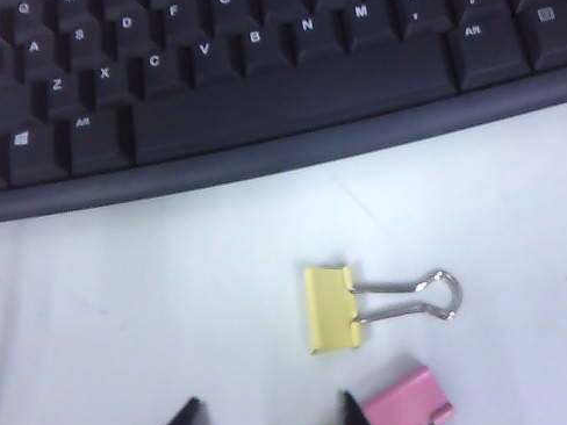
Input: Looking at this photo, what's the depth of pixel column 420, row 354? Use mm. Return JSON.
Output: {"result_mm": 154}
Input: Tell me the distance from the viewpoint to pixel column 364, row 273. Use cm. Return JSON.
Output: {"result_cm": 17}
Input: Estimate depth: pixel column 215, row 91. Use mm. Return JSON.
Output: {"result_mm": 179}
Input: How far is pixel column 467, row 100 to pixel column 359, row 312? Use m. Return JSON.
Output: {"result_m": 0.08}
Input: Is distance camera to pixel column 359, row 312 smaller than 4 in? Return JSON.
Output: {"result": false}
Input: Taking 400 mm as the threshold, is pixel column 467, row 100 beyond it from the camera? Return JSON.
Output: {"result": false}
